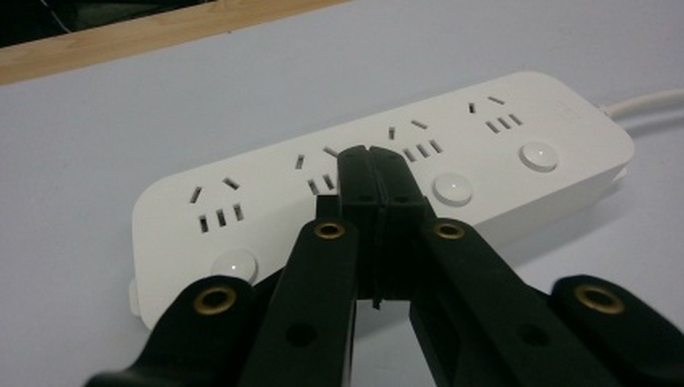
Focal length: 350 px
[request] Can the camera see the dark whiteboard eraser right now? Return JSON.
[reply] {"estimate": false}
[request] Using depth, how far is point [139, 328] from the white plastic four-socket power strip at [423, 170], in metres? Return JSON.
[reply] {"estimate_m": 0.127}
